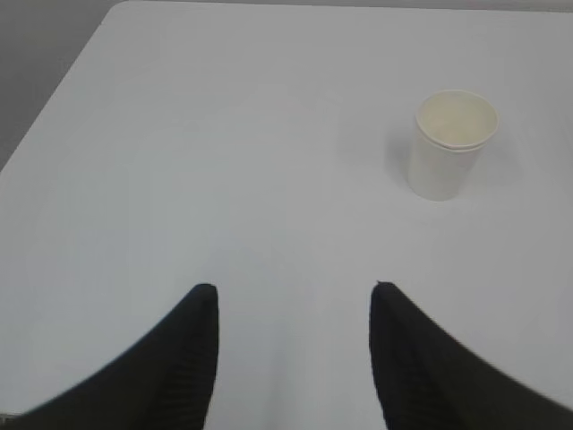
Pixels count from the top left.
Camera-to-point at (536, 239) range?
(A) 192 mm
(B) 407 mm
(C) 860 mm
B
Please estimate how far the point at (459, 124) lies from the point at (558, 124).
(A) 296 mm
(B) 566 mm
(C) 81 mm
(D) 155 mm
D
which one is more distant the point at (218, 393) or the point at (71, 33)
(A) the point at (218, 393)
(B) the point at (71, 33)
B
Camera-to-point at (227, 337) range?
(A) 225 mm
(B) 360 mm
(C) 140 mm
B
How far does the point at (281, 219) lie from the point of view of this shot?
(A) 431 mm
(B) 103 mm
(C) 211 mm
(D) 51 mm
A
Which sits further from the lens, the point at (558, 124) or the point at (459, 124)?
(A) the point at (459, 124)
(B) the point at (558, 124)
B
